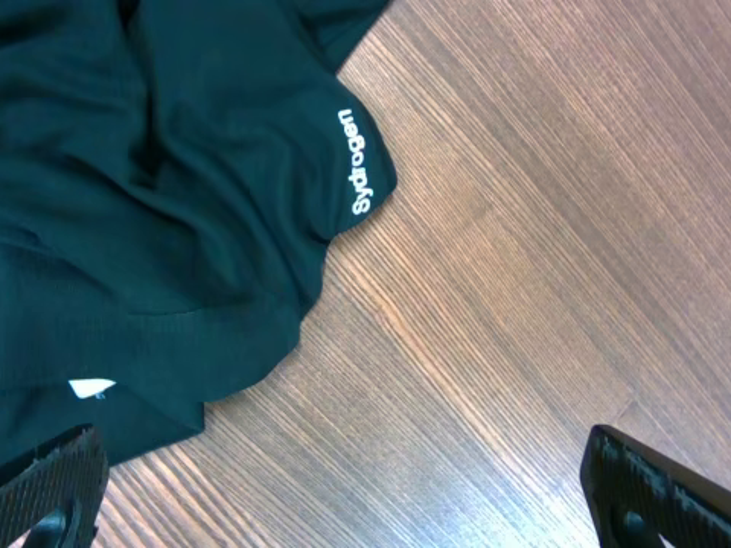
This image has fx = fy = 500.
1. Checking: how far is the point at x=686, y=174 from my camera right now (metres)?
It's roughly 0.348 m from the lens.
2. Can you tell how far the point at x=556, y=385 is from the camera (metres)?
Its depth is about 0.312 m.
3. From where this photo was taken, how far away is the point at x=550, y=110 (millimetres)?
Somewhere near 316 mm.
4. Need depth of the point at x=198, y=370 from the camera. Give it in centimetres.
I'd say 20.3 cm.
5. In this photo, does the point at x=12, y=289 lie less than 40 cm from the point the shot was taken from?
Yes.
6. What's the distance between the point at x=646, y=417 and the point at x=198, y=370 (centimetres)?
29.2 cm
